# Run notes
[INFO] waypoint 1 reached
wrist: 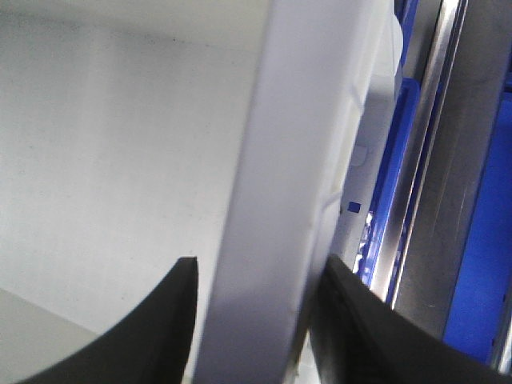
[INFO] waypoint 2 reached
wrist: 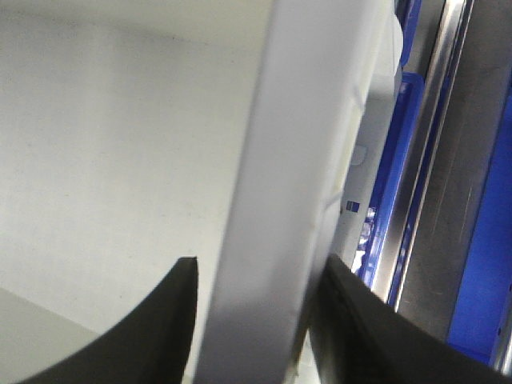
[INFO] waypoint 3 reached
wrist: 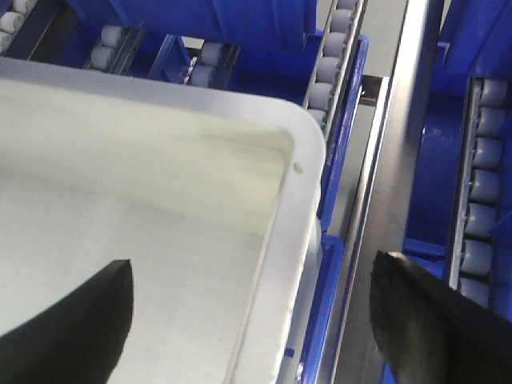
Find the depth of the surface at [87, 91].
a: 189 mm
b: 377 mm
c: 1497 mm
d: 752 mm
a
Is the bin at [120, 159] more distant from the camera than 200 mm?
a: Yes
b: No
a
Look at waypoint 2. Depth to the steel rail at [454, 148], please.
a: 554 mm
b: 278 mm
b
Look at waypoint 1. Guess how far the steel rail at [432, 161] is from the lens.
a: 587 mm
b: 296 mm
b
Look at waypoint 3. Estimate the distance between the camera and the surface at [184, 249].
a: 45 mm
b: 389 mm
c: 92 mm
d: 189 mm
b
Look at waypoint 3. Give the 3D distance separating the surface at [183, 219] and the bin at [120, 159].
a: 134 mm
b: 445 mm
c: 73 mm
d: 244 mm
a
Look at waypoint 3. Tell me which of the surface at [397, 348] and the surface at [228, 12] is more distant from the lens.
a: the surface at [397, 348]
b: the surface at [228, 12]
b
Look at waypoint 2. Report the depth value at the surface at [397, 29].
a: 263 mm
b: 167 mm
b
